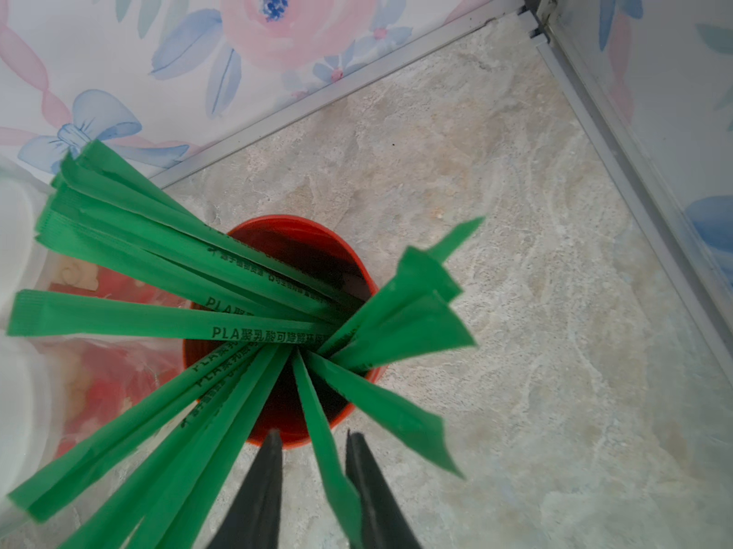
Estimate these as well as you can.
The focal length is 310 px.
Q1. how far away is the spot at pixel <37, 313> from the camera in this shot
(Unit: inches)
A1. 3.4

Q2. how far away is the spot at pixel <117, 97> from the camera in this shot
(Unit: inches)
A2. 10.9

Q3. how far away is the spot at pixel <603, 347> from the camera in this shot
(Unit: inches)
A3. 10.3

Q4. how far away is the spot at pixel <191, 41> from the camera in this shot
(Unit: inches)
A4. 10.3

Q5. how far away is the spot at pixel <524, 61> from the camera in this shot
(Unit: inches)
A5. 12.1

